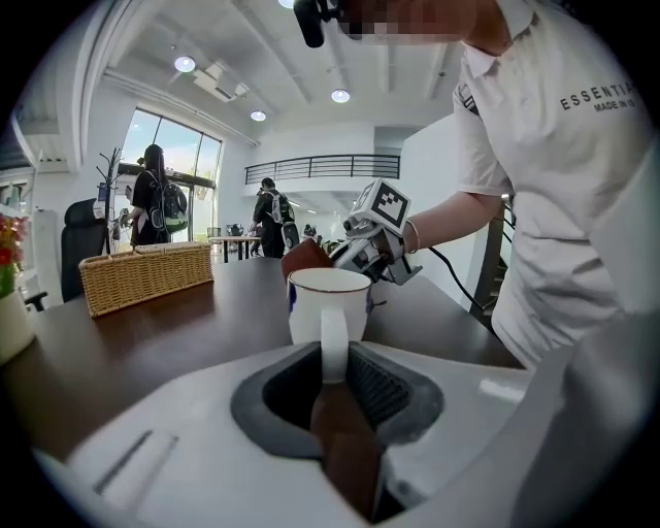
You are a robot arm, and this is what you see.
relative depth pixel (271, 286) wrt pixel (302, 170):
-14.6 feet
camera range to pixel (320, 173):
15.5 feet
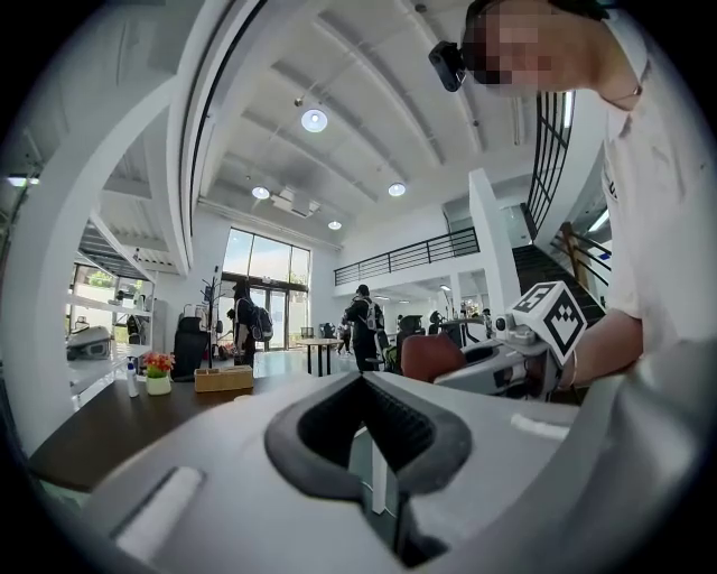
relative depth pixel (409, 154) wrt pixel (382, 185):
-3.7 feet
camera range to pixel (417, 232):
17.0 feet
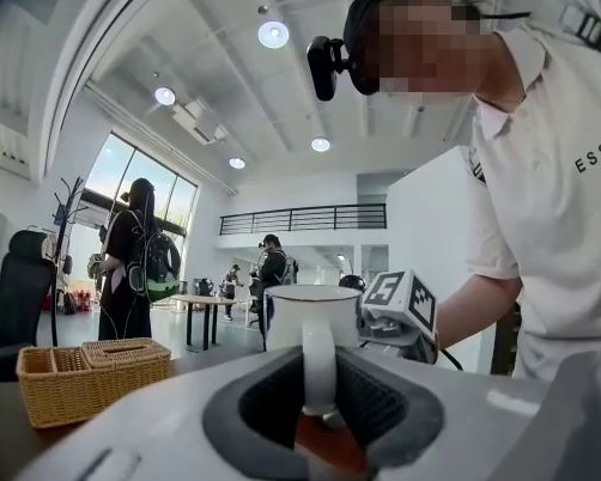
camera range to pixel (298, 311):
0.3 feet
